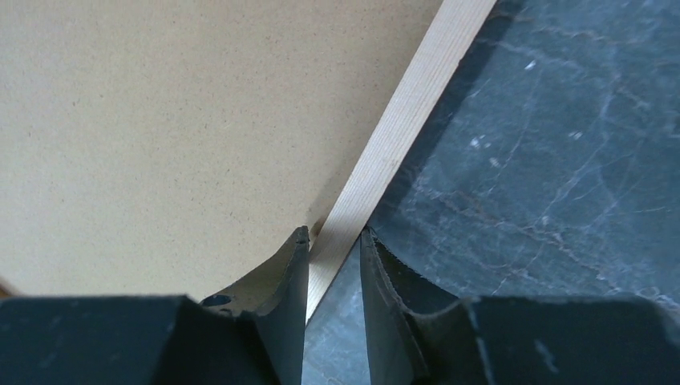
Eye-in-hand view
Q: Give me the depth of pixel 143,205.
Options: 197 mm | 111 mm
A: 197 mm
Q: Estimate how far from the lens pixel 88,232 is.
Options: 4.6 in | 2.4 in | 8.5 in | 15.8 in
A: 8.5 in
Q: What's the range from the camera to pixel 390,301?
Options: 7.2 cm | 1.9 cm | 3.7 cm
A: 7.2 cm
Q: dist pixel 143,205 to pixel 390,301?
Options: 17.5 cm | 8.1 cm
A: 17.5 cm
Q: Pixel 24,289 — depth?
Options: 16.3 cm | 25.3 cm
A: 25.3 cm
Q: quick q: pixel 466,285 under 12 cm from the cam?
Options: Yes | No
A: No
